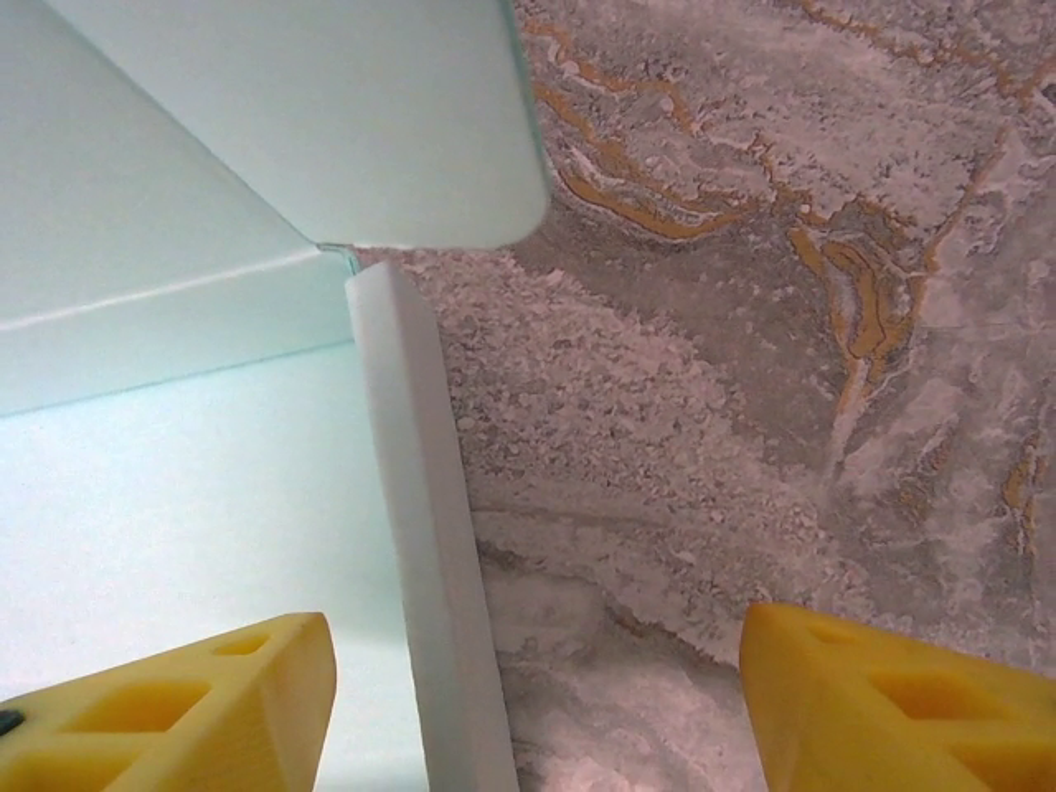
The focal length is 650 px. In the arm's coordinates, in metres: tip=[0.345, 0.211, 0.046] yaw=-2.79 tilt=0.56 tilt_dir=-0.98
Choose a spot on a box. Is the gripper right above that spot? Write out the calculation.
Box: pixel (183, 315)
Where the gripper would land: (558, 598)
Gap right in the picture ≈ -0.055 m
Gap up in the picture ≈ 0.049 m
Picture right, in the arm's axes = (cos(yaw), sin(yaw)) = (cos(-2.79), sin(-2.79)) = (-0.939, -0.344)
Picture up, in the arm's axes = (-sin(yaw), cos(yaw)) = (0.344, -0.939)
Move = gap right · picture right + gap up · picture up = -0.055 · (-0.939, -0.344) + 0.049 · (0.344, -0.939) = (0.069, -0.027) m
New position = tip + move = (0.345, 0.211) + (0.069, -0.027) = (0.414, 0.184) m
Length of the move = √(0.069² + (-0.027)²) = 0.074 m
Lined up (within 0.02 m)? 0.074 ≥ 0.02, so no
